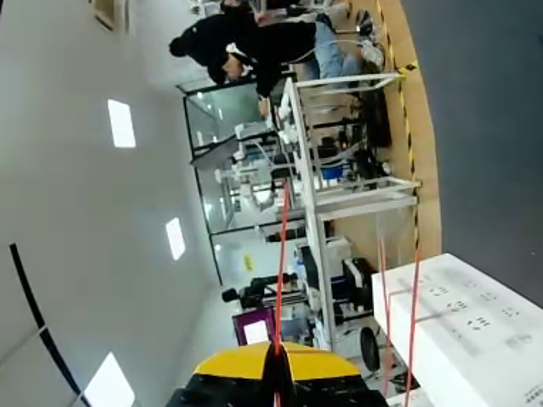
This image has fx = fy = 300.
farther from viewpoint the point at (212, 302) vs the point at (380, 208): The point at (212, 302).
the point at (519, 318) vs the point at (223, 81) nearer: The point at (519, 318).
lens-to-point at (56, 34) distance: 6 feet.
sensor-to-point at (169, 347) distance: 12 feet.
the point at (519, 318) to the point at (223, 81) dist: 7 feet.
the point at (43, 154) z distance from camera: 6 feet.
